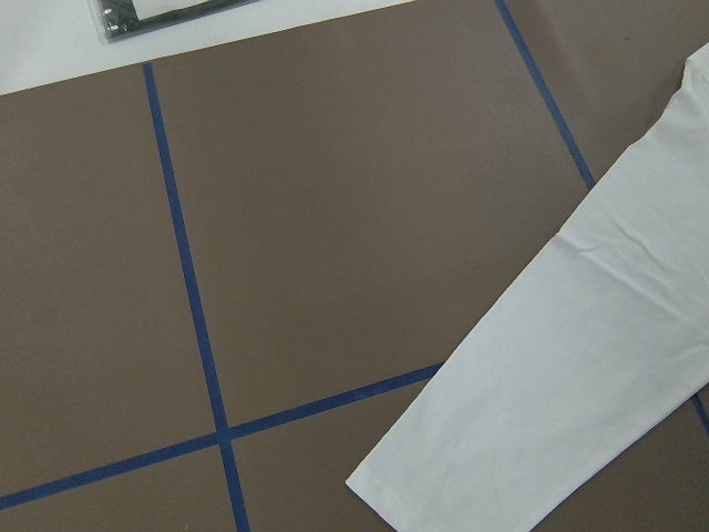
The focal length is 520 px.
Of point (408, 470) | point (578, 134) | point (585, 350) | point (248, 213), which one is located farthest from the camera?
point (578, 134)

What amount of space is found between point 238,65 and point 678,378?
52.9 centimetres

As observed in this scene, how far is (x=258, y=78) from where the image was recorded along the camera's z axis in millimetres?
551

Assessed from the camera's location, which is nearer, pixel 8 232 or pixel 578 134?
pixel 8 232

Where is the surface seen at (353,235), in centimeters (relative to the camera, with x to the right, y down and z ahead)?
(-0.1, -3.2, 49.5)

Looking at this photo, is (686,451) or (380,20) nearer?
(686,451)

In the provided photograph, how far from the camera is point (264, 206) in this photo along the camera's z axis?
19.79 inches

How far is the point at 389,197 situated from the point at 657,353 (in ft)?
0.928

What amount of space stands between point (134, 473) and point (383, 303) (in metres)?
0.254

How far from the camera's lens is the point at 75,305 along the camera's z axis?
46.8cm

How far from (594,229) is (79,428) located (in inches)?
19.65

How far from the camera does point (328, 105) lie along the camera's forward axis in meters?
0.541

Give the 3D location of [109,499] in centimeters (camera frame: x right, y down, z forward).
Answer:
(-20.0, 18.7, 41.7)

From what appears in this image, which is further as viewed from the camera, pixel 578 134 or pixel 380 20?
pixel 380 20

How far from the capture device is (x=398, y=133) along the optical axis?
531 millimetres

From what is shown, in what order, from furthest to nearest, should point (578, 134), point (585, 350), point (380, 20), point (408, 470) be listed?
1. point (380, 20)
2. point (578, 134)
3. point (585, 350)
4. point (408, 470)

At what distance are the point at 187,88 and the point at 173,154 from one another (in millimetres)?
80

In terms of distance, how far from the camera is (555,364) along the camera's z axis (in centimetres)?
45.8

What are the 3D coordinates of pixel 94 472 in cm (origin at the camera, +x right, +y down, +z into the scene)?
(-21.4, 16.8, 42.3)

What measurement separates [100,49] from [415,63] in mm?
429

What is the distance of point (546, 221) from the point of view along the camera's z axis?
0.502m

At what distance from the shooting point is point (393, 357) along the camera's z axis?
18.03 inches

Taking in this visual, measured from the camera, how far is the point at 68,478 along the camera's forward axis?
0.421m
